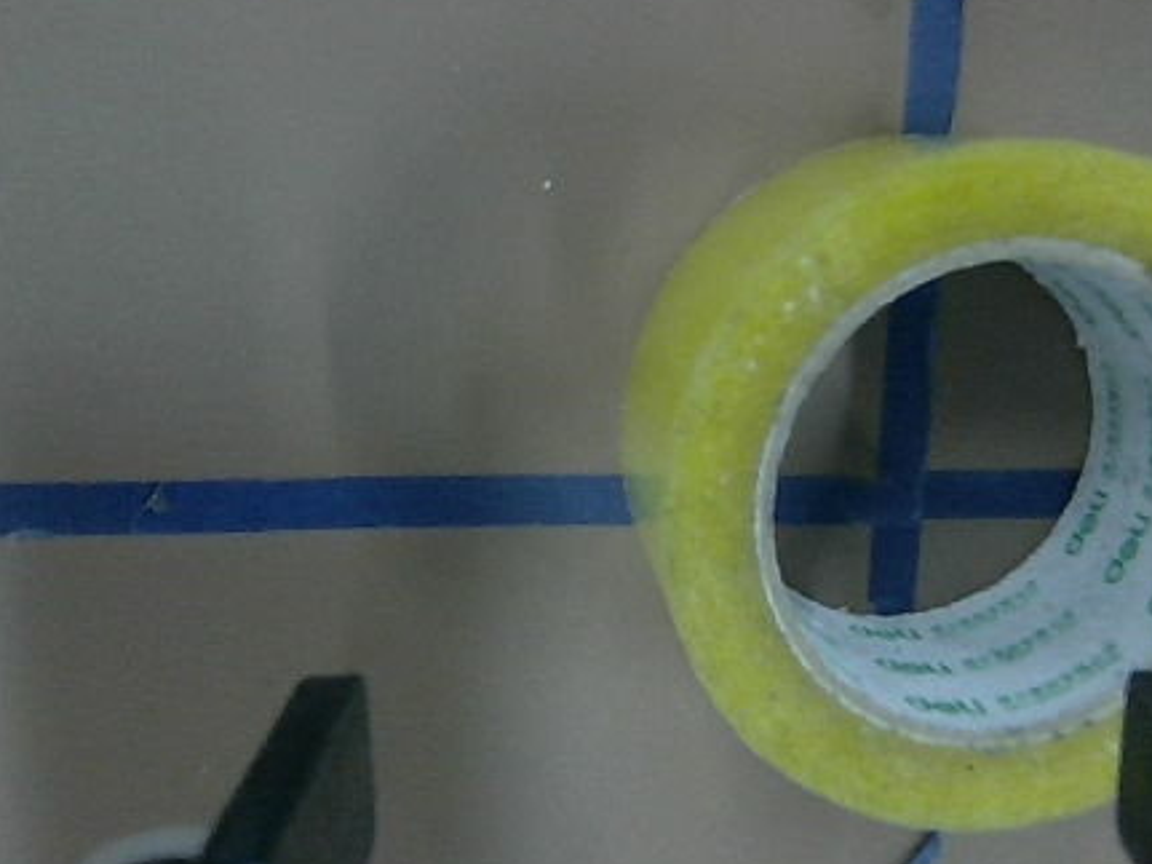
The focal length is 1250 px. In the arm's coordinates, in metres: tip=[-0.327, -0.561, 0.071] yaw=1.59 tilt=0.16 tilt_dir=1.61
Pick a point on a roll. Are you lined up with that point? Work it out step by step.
Roll: at (966, 715)
Spot straight below the gripper: (702, 622)
Offset right in the picture ≈ 0.046 m
Offset up in the picture ≈ -0.023 m
Picture right, in the arm's axes = (cos(yaw), sin(yaw)) = (cos(1.59), sin(1.59)) = (-0.019, 1.000)
Picture up, in the arm's axes = (-sin(yaw), cos(yaw)) = (-1.000, -0.019)
Move = offset right × picture right + offset up × picture up = 0.046 × (-0.019, 1.000) + (-0.023) × (-1.000, -0.019) = (0.022, 0.046) m
Goal = tip + move = (-0.327, -0.561) + (0.022, 0.046) = (-0.305, -0.515) m
Distance to move = √(0.022² + 0.046²) = 0.051 m
Lined up (within 0.02 m)? 0.051 ≥ 0.02, so no
